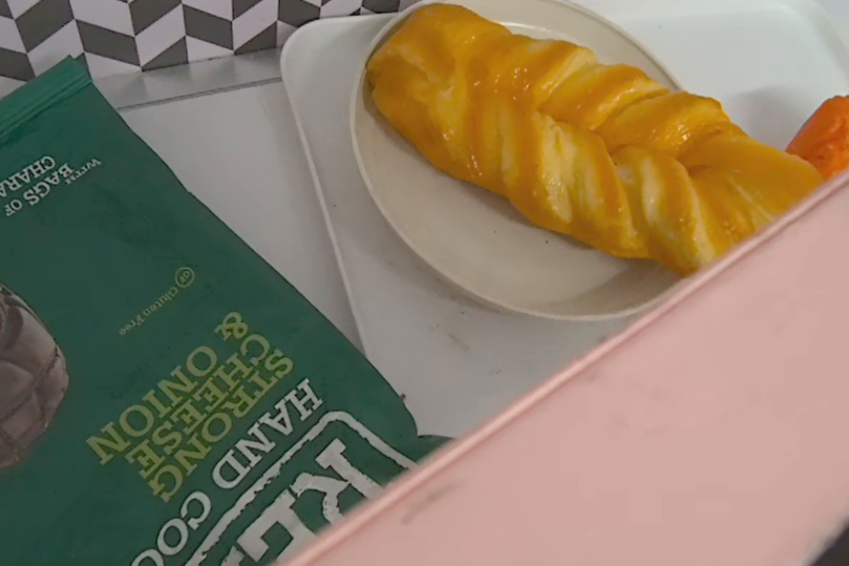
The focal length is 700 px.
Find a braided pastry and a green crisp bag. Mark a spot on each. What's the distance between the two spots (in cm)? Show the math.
Braided pastry: at (551, 141), depth ≈ 34.6 cm
Green crisp bag: at (5, 414), depth ≈ 27.2 cm
Difference in the image plane ≈ 25.5 cm
Depth difference = 34.6 - 27.2 = 7.4 cm
Total distance = √(difference in the image plane² + depth difference²) = √(25.5² + 7.4²) = 26.6 cm
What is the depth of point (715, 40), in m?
0.477
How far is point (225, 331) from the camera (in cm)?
30.2
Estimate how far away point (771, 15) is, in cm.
50.4
